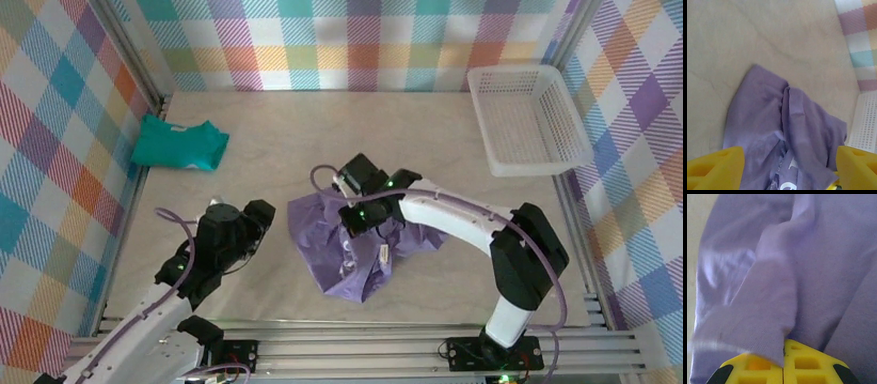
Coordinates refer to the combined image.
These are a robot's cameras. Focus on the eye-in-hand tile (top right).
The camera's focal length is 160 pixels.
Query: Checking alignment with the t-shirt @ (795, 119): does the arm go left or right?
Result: Right
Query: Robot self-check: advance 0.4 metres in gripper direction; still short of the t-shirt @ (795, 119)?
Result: Nope
